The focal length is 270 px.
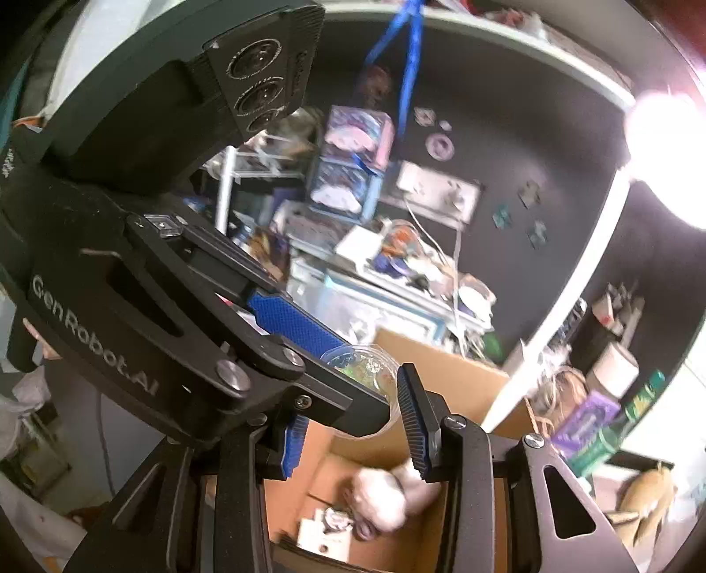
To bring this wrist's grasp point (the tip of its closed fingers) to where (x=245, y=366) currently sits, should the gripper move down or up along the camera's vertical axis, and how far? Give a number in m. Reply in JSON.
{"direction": "up", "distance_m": 0.022}

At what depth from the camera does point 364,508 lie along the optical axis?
0.193 metres

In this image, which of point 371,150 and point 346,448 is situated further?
point 371,150

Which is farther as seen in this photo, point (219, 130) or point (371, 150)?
point (371, 150)

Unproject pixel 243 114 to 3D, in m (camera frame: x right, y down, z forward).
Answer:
(-0.039, -0.067, 0.076)

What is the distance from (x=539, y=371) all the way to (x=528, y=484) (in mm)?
376

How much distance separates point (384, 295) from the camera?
384 mm

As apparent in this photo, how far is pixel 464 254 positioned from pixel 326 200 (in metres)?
0.279

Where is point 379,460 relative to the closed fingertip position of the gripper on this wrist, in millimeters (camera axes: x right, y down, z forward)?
(28, 138, 130)

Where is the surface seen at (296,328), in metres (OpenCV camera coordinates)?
(-0.026, 0.013, 0.123)

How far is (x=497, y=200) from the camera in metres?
0.423

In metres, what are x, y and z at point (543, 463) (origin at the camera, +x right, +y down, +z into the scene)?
(0.055, 0.047, 0.052)

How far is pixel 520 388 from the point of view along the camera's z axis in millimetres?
351

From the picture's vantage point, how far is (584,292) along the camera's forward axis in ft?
1.266

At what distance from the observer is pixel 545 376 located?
39.4cm

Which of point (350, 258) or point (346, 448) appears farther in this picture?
point (350, 258)

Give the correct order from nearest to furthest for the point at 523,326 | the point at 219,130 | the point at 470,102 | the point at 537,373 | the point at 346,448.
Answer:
1. the point at 219,130
2. the point at 346,448
3. the point at 537,373
4. the point at 470,102
5. the point at 523,326

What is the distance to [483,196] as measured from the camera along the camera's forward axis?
43.2 cm

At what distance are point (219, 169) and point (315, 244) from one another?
0.616 ft

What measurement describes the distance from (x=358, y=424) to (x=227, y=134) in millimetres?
118

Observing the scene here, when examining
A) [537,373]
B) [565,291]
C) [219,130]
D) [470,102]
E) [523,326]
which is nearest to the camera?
[219,130]

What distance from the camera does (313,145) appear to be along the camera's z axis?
1.502 feet

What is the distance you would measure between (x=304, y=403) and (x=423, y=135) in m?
0.514

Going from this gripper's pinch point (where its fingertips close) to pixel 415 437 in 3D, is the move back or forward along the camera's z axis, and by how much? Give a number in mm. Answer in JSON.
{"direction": "back", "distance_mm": 48}

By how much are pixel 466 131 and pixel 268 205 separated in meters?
0.450

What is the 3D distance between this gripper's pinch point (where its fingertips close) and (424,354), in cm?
10.8

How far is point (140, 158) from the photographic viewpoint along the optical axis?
49 mm
